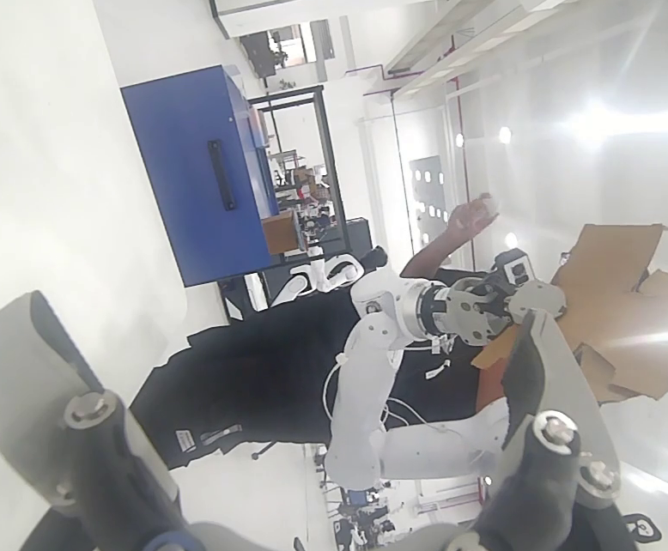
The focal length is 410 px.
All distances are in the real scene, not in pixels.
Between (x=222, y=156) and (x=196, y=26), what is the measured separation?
5.137 m

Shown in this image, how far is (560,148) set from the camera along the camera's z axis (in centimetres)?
594.4

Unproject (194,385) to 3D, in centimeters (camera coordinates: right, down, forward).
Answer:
(-33.4, 26.4, 96.6)

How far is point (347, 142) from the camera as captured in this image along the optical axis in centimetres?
776.5

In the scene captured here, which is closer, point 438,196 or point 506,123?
point 506,123

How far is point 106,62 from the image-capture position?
61.5 centimetres

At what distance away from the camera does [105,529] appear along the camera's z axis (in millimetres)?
63

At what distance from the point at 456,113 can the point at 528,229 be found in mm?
2739

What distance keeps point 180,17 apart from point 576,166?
5.302m

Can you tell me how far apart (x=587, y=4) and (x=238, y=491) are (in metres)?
7.105

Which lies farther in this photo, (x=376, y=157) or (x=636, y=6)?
(x=376, y=157)

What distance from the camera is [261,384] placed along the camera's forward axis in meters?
0.973

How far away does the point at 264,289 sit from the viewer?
3.855 m

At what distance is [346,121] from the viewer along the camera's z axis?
774.6 cm

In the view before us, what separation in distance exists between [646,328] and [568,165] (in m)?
6.501

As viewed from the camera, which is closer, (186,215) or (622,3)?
(186,215)

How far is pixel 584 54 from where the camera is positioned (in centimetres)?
553.9

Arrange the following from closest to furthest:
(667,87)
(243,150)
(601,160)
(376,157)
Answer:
(243,150) < (667,87) < (601,160) < (376,157)

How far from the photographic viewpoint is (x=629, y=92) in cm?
499.8

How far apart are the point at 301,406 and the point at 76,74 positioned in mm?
763

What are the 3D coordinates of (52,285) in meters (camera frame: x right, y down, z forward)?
(-0.267, 0.009, 0.380)

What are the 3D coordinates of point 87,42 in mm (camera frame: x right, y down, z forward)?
(-346, -327, 566)

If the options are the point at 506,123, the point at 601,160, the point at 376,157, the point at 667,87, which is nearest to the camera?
the point at 667,87
